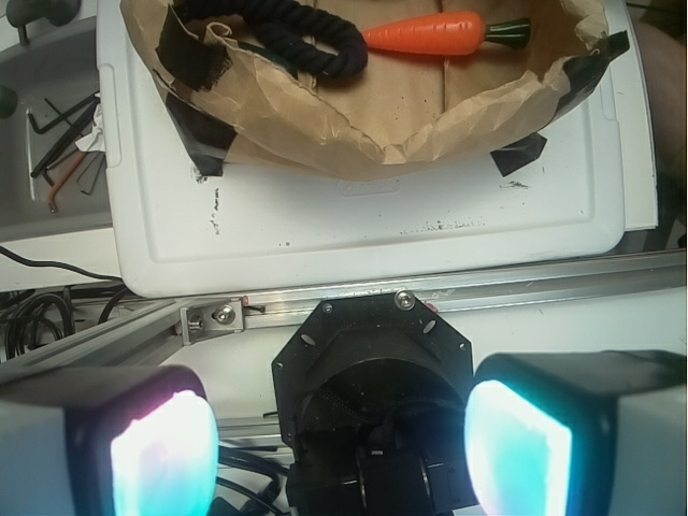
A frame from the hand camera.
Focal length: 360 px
Operator: How far is point x=403, y=183 from where the picture was taken, in m? Tell me briefly.
Robot: 0.245 meters from the camera.
Operator: How much is the distance from point x=403, y=183 to point x=298, y=188, in m? Tell me briefly.
Robot: Straight line: 0.073 meters.
Operator: Would you say point x=298, y=188 sits under 0.3 meters away from the camera?
Robot: yes
